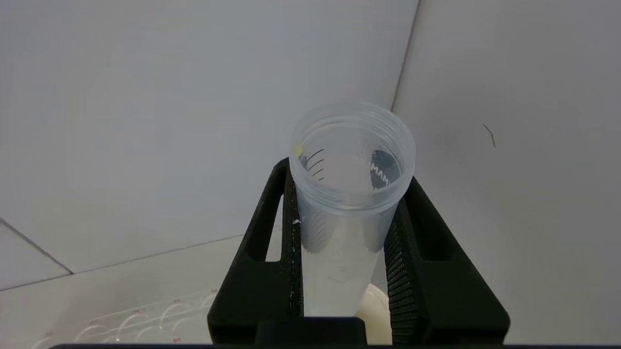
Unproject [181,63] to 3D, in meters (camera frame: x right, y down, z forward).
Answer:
(-0.100, -0.088, 0.240)

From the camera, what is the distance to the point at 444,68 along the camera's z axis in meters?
0.256

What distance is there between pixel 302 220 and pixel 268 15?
0.170 meters

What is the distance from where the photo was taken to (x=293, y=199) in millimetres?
144

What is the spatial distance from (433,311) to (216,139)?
255mm

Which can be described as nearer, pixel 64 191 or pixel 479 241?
pixel 479 241

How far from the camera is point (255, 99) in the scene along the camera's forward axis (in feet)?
0.927

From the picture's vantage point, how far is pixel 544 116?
0.182 meters

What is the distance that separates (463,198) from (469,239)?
0.118 feet

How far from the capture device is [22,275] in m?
0.364

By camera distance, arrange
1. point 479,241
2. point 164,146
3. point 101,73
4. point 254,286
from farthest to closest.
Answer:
1. point 164,146
2. point 479,241
3. point 101,73
4. point 254,286

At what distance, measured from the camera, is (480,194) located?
0.246m

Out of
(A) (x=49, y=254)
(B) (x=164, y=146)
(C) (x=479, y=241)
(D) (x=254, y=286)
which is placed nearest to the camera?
(D) (x=254, y=286)

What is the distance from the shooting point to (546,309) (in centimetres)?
20.7

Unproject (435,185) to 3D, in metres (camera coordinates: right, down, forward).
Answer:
(0.117, 0.006, 0.301)

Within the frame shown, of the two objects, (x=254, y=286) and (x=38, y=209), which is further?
(x=38, y=209)

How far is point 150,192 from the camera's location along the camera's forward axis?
1.065ft

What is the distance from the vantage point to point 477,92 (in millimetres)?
228

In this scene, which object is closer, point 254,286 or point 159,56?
point 254,286

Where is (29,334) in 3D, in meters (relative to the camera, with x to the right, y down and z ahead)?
(-0.313, 0.172, 0.347)

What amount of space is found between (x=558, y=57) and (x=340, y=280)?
0.544 feet

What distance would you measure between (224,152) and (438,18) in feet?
0.737

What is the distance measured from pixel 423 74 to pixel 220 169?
0.219 meters
